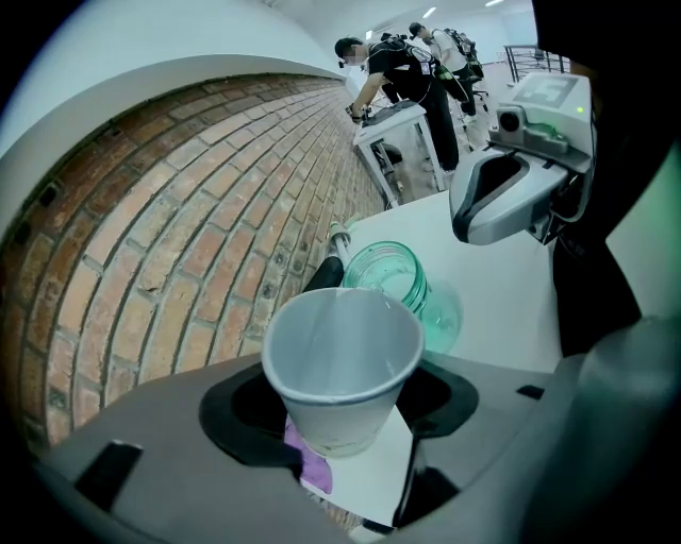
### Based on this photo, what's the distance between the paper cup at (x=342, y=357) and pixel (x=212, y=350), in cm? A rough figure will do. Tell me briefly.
The Euclidean distance from the paper cup at (x=342, y=357) to pixel (x=212, y=350) measures 29 centimeters.

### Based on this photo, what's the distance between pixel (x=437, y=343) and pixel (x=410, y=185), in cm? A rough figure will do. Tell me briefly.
The Euclidean distance from pixel (x=437, y=343) to pixel (x=410, y=185) measures 173 centimeters.

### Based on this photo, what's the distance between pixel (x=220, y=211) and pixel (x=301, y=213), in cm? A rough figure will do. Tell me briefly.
The Euclidean distance from pixel (x=220, y=211) to pixel (x=301, y=213) measures 26 centimeters.

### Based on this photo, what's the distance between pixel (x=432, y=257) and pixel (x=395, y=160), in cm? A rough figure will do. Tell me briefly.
The Euclidean distance from pixel (x=432, y=257) to pixel (x=395, y=160) measures 213 centimeters.

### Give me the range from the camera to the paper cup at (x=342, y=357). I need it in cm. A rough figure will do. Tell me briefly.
The paper cup at (x=342, y=357) appears at a camera distance of 10 centimeters.

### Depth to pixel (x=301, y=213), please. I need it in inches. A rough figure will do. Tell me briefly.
From the lens, pixel (x=301, y=213) is about 20 inches away.

